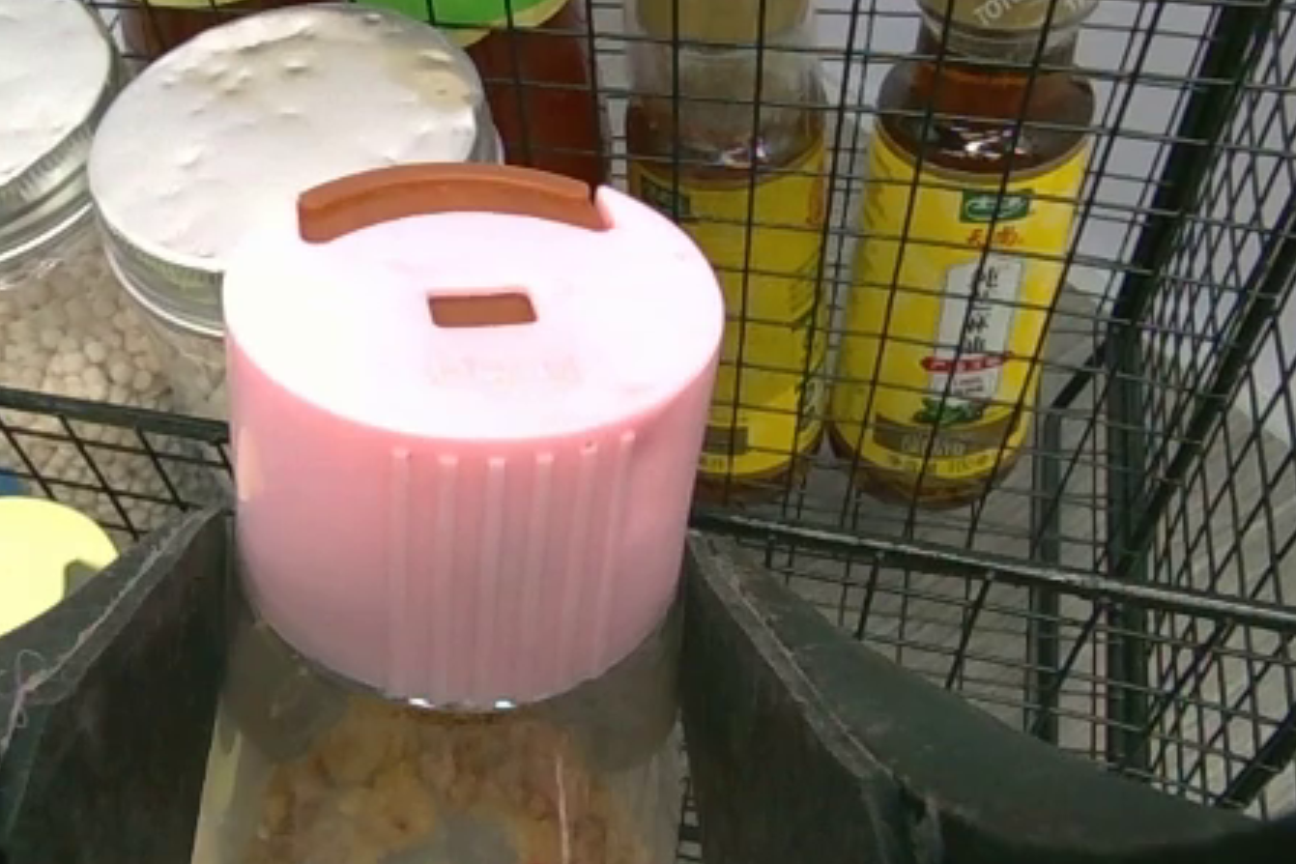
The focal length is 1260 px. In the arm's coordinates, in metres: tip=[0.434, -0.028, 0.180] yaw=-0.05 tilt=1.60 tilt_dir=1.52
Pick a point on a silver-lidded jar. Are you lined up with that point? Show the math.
Silver-lidded jar: pixel (320, 94)
Where the gripper would land if lowered straight down: (450, 560)
Error right in the image: about -0.015 m
Error up in the image: about 0.066 m
Image right, in the arm's axes = (cos(yaw), sin(yaw)) = (cos(-0.05), sin(-0.05)) = (0.999, -0.050)
Image up, in the arm's axes = (-sin(yaw), cos(yaw)) = (0.050, 0.999)
Move = error right * image right + error up * image up = -0.015 * (0.999, -0.050) + 0.066 * (0.050, 0.999) = (-0.012, 0.067) m
New position = tip + move = (0.434, -0.028) + (-0.012, 0.067) = (0.422, 0.039) m
Distance to move = sqrt((-0.012)^2 + 0.067^2) = 0.068 m
Lined up (within 0.02 m)? 0.068 >= 0.02, so no
